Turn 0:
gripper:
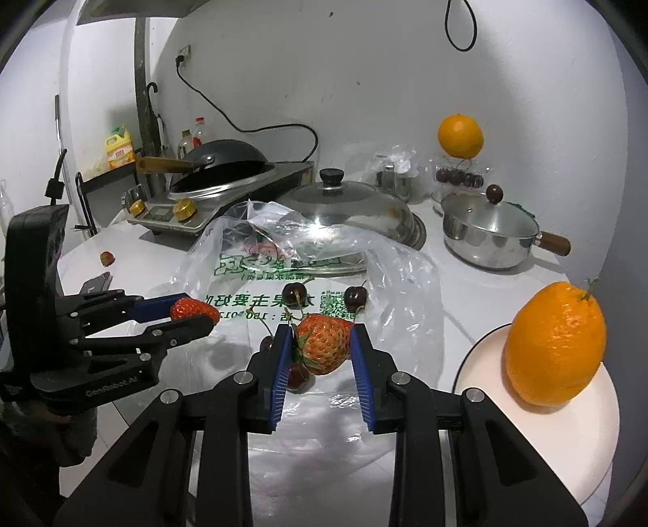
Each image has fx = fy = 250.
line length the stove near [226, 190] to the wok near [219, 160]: 17 cm
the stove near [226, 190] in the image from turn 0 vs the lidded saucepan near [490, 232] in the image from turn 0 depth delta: 17 cm
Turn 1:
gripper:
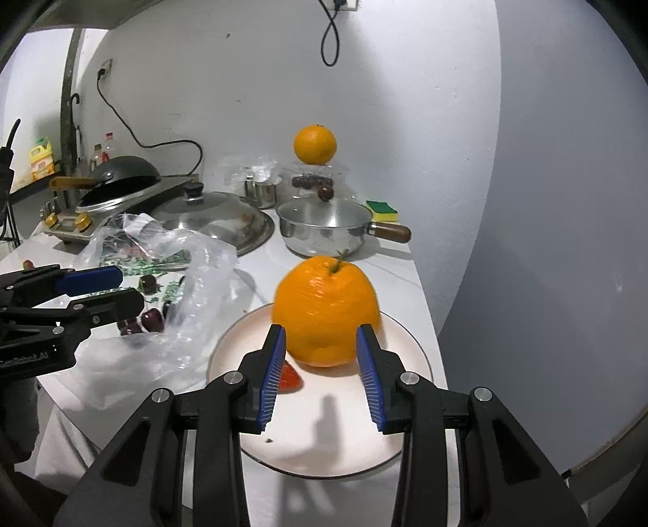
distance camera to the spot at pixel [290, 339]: 18 cm
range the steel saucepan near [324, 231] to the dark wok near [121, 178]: 59 cm
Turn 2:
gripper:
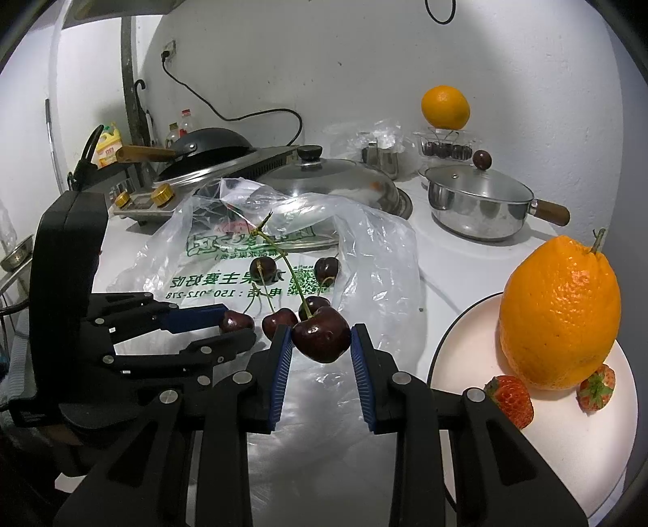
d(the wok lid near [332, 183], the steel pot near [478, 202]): 20 cm
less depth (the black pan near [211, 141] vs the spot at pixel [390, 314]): The spot at pixel [390, 314]
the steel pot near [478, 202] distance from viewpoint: 24 cm
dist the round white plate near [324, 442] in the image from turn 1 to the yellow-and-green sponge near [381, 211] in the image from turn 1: 54 cm
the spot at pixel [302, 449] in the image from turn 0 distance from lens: 14 cm
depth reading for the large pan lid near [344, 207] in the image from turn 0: 37 cm
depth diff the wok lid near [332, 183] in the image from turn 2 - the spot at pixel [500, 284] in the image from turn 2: 14 cm
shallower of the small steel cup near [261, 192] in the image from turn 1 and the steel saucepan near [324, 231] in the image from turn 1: The steel saucepan
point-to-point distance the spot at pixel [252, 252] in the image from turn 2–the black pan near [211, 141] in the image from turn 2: 41 cm
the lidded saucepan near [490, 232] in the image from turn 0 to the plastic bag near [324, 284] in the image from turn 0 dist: 23 cm
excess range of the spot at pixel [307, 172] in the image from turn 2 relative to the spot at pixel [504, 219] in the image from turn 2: 13 cm
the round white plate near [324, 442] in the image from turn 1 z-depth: 15 cm
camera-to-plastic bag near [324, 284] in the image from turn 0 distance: 31 cm
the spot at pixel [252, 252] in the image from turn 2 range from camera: 30 cm
